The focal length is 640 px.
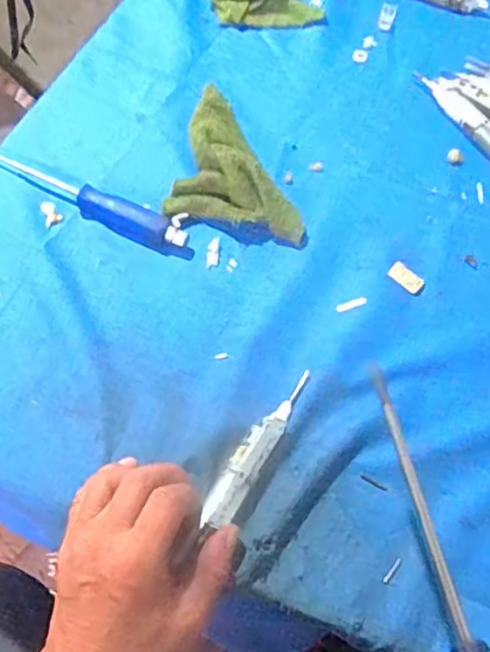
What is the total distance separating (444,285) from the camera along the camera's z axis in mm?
497

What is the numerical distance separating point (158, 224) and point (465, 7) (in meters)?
0.430

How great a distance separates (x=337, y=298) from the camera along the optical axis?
477 millimetres

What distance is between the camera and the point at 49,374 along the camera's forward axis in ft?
1.378

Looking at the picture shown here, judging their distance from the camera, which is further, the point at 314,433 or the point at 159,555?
the point at 314,433

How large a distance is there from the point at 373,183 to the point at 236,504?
0.305 metres

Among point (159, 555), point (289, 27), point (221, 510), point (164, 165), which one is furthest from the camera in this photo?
point (289, 27)

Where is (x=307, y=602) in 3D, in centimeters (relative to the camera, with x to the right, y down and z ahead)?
(3.6, 16.0, 35.9)

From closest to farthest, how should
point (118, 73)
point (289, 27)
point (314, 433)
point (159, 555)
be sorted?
1. point (159, 555)
2. point (314, 433)
3. point (118, 73)
4. point (289, 27)

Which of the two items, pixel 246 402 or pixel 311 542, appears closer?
pixel 311 542

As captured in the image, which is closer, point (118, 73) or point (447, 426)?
point (447, 426)

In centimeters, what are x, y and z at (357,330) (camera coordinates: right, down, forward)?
(8.0, 0.4, 45.9)

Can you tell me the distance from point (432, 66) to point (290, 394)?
38.0 cm

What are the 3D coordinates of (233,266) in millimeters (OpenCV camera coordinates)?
(-9, -44, 487)

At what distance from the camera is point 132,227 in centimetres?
47.7

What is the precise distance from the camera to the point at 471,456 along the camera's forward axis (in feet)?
1.371

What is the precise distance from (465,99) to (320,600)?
452mm

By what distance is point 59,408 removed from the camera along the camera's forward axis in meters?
0.409

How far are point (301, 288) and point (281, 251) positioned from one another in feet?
0.123

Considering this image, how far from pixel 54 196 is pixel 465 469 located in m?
0.360

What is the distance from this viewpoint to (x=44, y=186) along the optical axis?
504mm

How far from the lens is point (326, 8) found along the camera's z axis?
2.174ft

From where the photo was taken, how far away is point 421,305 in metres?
0.481
